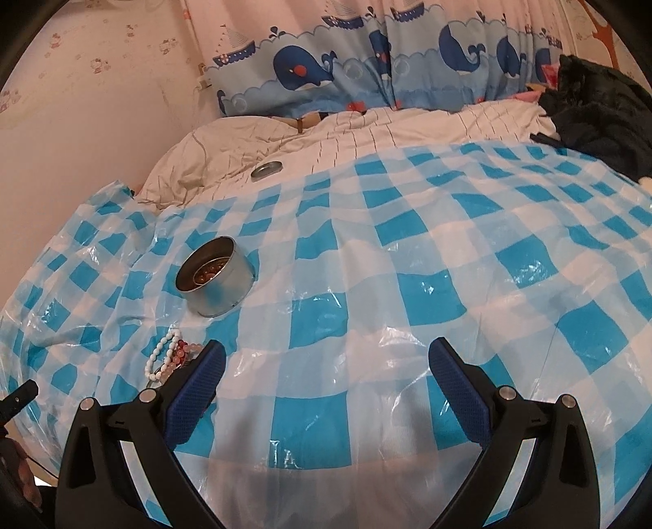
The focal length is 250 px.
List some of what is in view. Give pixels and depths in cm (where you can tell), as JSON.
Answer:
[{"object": "bracelets", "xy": [167, 358]}, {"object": "tin", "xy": [216, 277], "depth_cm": 26.1}, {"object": "whale-print curtain", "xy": [367, 69], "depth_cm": 76.4}]

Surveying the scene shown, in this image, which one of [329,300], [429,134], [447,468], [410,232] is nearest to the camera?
[447,468]

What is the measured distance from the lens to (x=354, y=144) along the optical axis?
670 millimetres

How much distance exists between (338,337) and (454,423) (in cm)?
12.0

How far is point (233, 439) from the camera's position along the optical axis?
0.465ft

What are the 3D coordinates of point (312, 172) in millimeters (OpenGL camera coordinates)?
(-38, 252, -596)

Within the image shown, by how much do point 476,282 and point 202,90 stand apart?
1.400 m

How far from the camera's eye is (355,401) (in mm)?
150

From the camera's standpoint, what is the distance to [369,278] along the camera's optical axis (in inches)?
9.29

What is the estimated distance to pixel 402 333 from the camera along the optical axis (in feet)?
0.629

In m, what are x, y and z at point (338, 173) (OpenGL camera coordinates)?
(0.023, 0.209, -0.501)

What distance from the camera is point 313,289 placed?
0.257 m

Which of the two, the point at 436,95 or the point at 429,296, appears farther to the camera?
the point at 436,95

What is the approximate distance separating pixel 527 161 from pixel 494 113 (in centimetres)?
36.5

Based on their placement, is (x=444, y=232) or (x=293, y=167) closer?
(x=444, y=232)

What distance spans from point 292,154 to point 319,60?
1.655 feet

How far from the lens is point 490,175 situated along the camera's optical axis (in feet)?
1.127

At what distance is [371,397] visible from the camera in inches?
5.89
